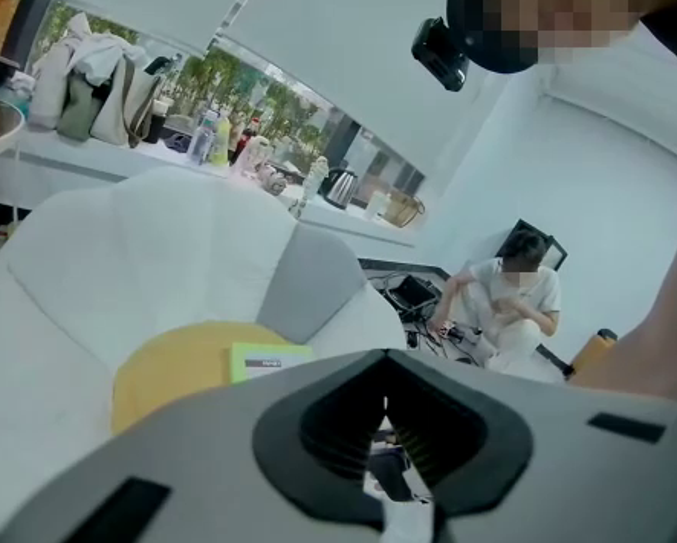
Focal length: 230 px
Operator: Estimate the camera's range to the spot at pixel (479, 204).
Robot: 2.379 meters
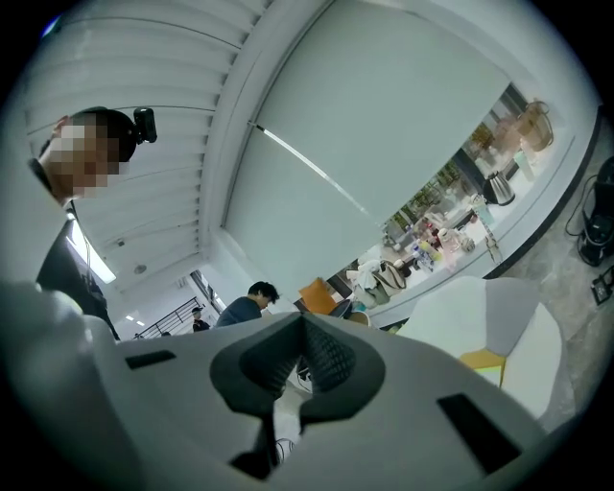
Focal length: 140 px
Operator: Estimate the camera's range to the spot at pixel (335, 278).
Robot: 1.612 meters
